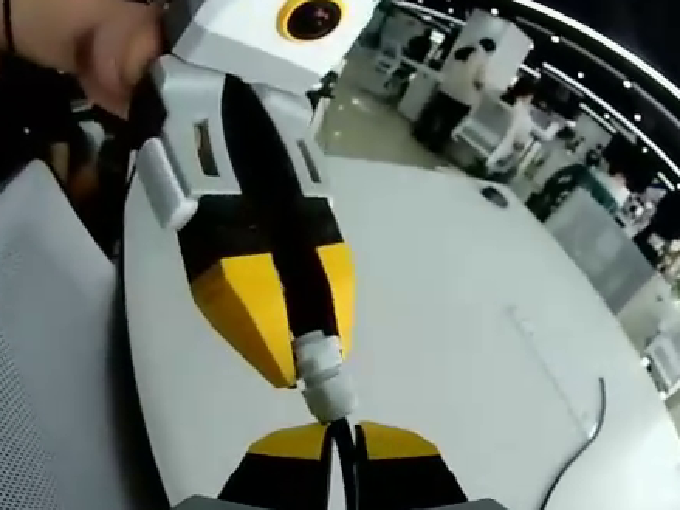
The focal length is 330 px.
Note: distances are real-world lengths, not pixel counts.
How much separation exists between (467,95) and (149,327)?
3.358 metres

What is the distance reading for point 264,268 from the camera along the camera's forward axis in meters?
0.105

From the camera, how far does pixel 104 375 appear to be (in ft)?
0.770

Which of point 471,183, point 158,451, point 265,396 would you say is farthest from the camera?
point 471,183

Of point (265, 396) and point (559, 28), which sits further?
point (559, 28)

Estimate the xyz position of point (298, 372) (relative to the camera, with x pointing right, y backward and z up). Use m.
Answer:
(-0.014, -0.108, -0.041)

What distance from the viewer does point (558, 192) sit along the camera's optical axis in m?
2.030

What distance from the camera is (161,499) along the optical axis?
19.0cm

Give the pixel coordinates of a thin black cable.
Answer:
[349,499]

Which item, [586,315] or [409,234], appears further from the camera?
[586,315]

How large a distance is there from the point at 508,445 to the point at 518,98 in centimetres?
290.5

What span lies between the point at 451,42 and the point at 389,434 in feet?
19.430

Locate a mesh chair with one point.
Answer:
[8,391]

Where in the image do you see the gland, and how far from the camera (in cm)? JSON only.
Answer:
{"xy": [321, 366], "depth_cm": 10.7}

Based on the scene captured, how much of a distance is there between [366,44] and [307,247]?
5623mm

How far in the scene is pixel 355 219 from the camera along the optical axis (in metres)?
0.556

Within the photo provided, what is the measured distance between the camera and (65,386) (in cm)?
18.2

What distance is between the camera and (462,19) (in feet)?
14.464

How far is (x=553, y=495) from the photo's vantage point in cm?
29.1

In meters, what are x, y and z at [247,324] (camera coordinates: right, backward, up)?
(-0.029, -0.099, -0.022)
